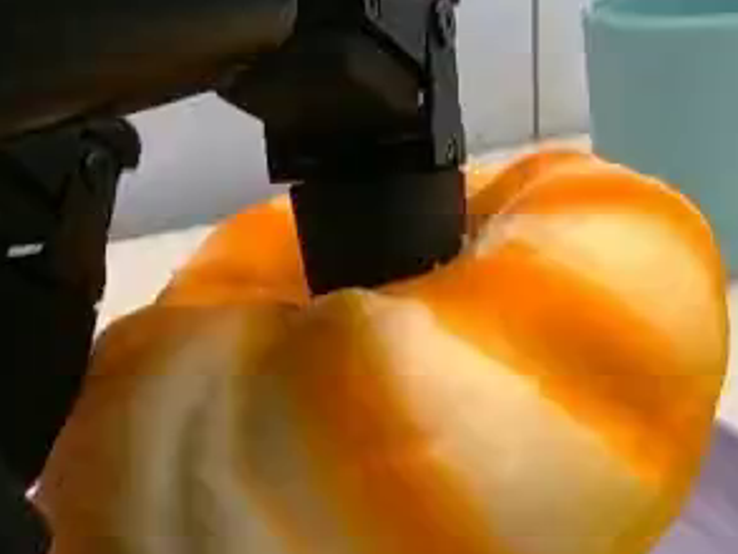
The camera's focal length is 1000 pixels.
Tell me the distance from the camera to the spot at (515, 1). (Unit: cm) Round it.
52 cm.
Work out how far the spot at (736, 81) is from the camera's viewpoint. (Unit: cm) Round it.
35 cm.
which is nearer, the spot at (598, 26) or the spot at (255, 144)
The spot at (598, 26).
Find the depth of the spot at (469, 74). (Unit: cm) Round it.
53 cm.
